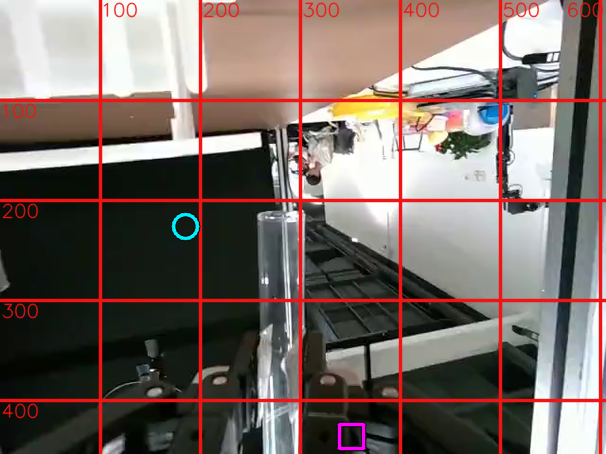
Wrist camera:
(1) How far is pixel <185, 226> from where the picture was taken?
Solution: Around 136.4 centimeters.
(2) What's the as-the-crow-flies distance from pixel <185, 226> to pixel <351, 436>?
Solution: Around 135.1 centimeters.
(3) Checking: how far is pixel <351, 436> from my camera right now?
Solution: Around 9.5 centimeters.
